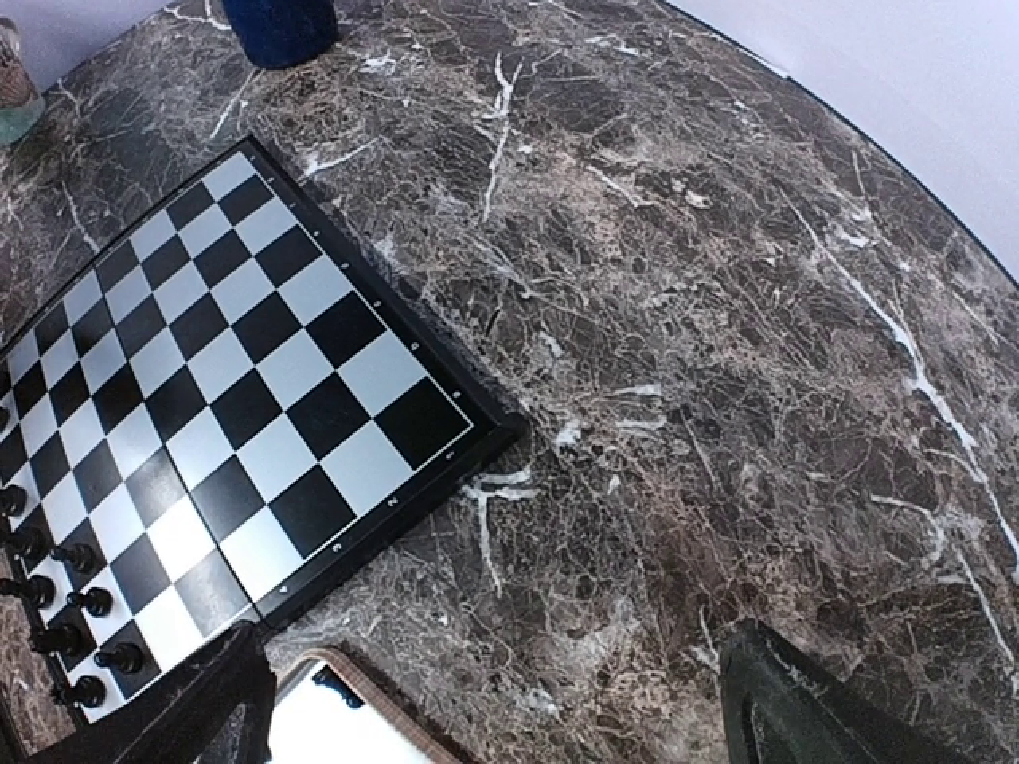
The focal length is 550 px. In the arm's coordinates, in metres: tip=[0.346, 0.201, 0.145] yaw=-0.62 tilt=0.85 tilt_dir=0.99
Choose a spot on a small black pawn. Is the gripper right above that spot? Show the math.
Small black pawn: pixel (97, 600)
Spot straight below the gripper: (512, 630)
Gap right in the picture: about -0.204 m
Gap up in the picture: about -0.007 m, after correcting for the viewing angle (in raw pixels, the point is above the landing spot)
Picture right, in the arm's axes = (cos(yaw), sin(yaw)) = (cos(-0.62), sin(-0.62)) = (0.814, -0.581)
Picture up, in the arm's axes = (-sin(yaw), cos(yaw)) = (0.581, 0.814)
Move = gap right * picture right + gap up * picture up = -0.204 * (0.814, -0.581) + (-0.007) * (0.581, 0.814) = (-0.170, 0.113) m
Goal = tip + move = (0.346, 0.201) + (-0.170, 0.113) = (0.176, 0.314) m
Distance to move = sqrt((-0.170)^2 + 0.113^2) = 0.204 m
Lined up (within 0.02 m)? 0.204 >= 0.02, so no
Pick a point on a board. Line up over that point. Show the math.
Board: pixel (239, 414)
Spot straight below the gripper: (512, 630)
Gap right in the picture: about -0.130 m
Gap up in the picture: about 0.094 m
Picture right, in the arm's axes = (cos(yaw), sin(yaw)) = (cos(-0.62), sin(-0.62)) = (0.814, -0.581)
Picture up, in the arm's axes = (-sin(yaw), cos(yaw)) = (0.581, 0.814)
Move = gap right * picture right + gap up * picture up = -0.130 * (0.814, -0.581) + 0.094 * (0.581, 0.814) = (-0.051, 0.152) m
Goal = tip + move = (0.346, 0.201) + (-0.051, 0.152) = (0.295, 0.353) m
Distance to move = sqrt((-0.051)^2 + 0.152^2) = 0.160 m
Lined up already (within 0.02 m)? 0.160 >= 0.02, so no
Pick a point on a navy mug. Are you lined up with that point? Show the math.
Navy mug: pixel (284, 32)
Spot straight below the gripper: (512, 630)
Gap right in the picture: about -0.170 m
Gap up in the picture: about 0.401 m
Picture right, in the arm's axes = (cos(yaw), sin(yaw)) = (cos(-0.62), sin(-0.62)) = (0.814, -0.581)
Picture up, in the arm's axes = (-sin(yaw), cos(yaw)) = (0.581, 0.814)
Move = gap right * picture right + gap up * picture up = -0.170 * (0.814, -0.581) + 0.401 * (0.581, 0.814) = (0.095, 0.425) m
Goal = tip + move = (0.346, 0.201) + (0.095, 0.425) = (0.441, 0.626) m
Distance to move = sqrt(0.095^2 + 0.425^2) = 0.435 m
Lined up (within 0.02 m)? 0.435 >= 0.02, so no
